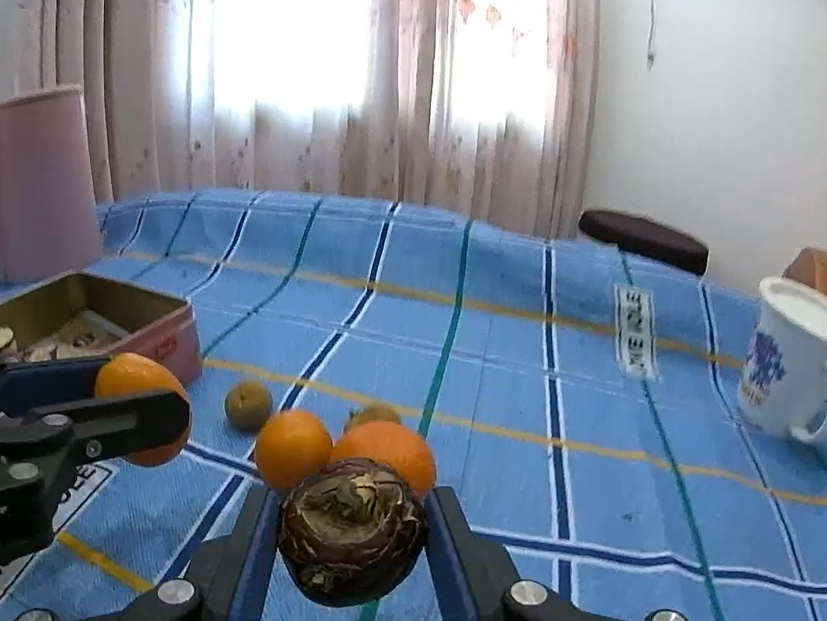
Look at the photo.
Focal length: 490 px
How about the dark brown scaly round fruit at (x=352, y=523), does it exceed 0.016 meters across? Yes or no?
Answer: Yes
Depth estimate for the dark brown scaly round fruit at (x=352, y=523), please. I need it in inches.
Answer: 4.3 inches
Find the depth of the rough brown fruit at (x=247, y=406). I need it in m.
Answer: 0.246 meters
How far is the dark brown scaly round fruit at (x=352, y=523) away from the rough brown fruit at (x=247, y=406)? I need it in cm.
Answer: 14.8 centimeters
